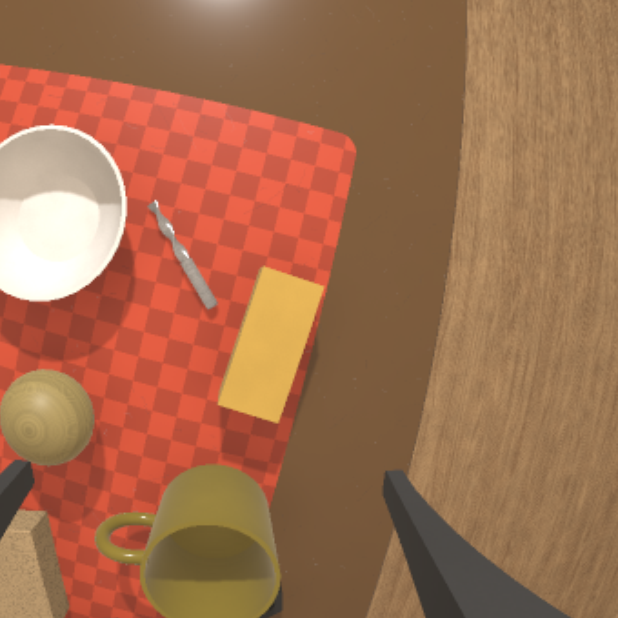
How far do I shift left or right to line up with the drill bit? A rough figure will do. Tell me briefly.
Should be 36 mm left.
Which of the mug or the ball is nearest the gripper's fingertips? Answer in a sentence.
Closer one's the ball.
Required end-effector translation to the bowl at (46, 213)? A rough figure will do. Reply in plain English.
141 mm left, 46 mm up and 259 mm forward in the hand's frame.
